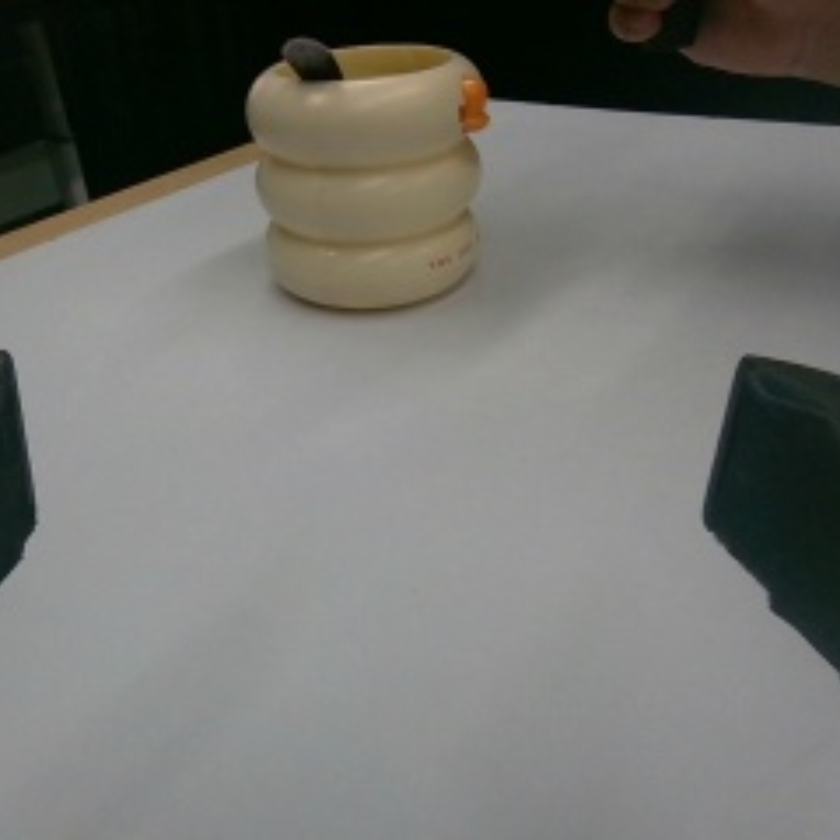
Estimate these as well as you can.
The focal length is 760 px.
<question>Give your best guess for how wide the cup is. I need it in cm.</question>
<answer>9.7 cm</answer>
